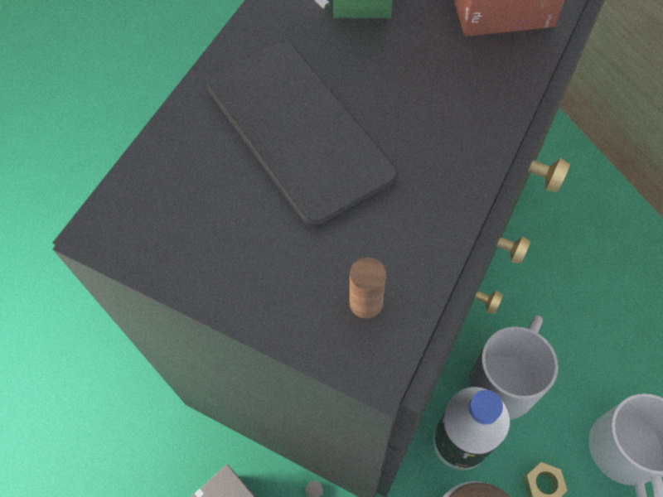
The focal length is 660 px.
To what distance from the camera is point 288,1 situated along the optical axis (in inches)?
21.26

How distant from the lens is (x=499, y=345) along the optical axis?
2.540 ft

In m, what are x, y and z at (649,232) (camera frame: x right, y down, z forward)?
(0.427, -0.022, 0.887)

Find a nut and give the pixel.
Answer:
(551, 475)

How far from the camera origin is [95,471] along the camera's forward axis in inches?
29.88

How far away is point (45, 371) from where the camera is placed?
0.816m

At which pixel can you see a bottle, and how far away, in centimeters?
[471, 428], 63.8 centimeters

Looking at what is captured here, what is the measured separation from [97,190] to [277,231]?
131mm

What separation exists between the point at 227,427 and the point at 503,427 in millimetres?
320

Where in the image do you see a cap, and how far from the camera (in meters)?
(314, 489), 0.732 meters

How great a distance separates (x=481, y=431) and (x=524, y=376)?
0.184 metres

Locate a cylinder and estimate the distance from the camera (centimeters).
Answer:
(366, 287), 37.2 centimeters

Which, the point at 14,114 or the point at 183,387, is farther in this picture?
the point at 14,114

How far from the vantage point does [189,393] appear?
2.287ft

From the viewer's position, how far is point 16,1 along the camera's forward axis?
112.3 centimetres

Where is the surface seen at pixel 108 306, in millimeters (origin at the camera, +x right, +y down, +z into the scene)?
(-172, 44, 507)

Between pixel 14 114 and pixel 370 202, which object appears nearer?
pixel 370 202

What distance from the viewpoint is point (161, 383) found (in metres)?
0.806

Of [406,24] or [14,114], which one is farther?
[14,114]

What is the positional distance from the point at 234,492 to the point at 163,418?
0.157m

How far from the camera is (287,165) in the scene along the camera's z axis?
45.4 cm
